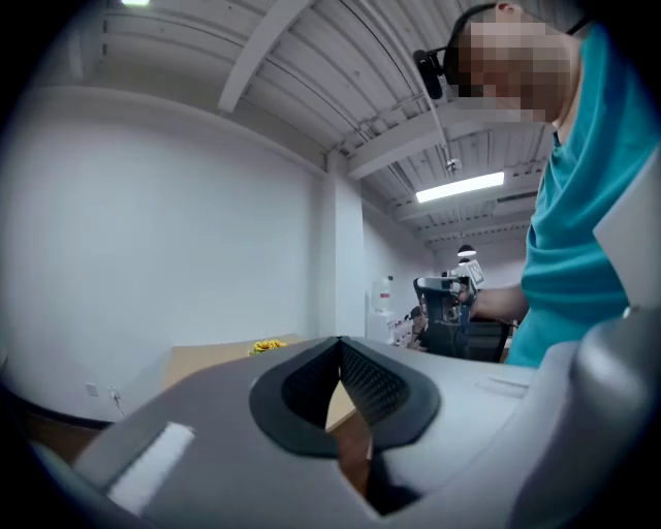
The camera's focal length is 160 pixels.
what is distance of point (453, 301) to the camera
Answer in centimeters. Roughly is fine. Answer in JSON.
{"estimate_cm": 33}
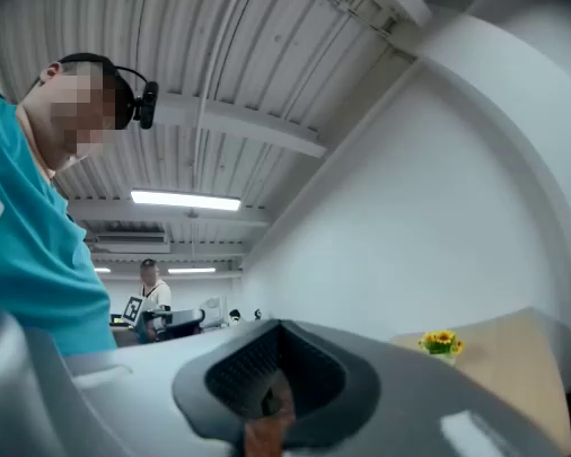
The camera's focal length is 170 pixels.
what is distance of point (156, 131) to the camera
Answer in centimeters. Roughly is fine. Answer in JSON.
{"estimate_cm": 134}
